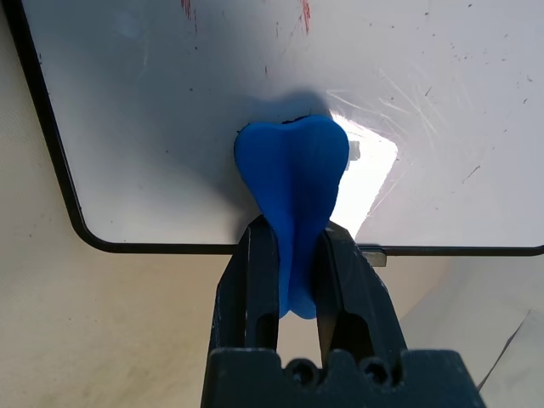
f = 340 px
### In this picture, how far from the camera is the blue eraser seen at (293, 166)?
102 millimetres

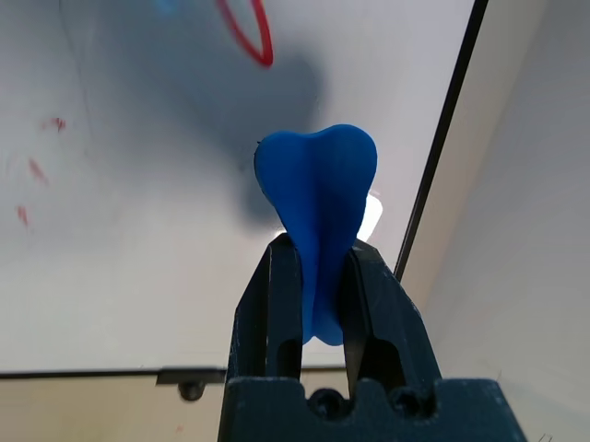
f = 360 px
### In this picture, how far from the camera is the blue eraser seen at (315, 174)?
102 millimetres

